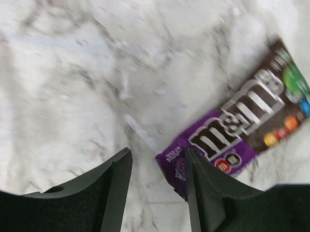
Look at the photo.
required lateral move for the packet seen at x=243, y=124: right
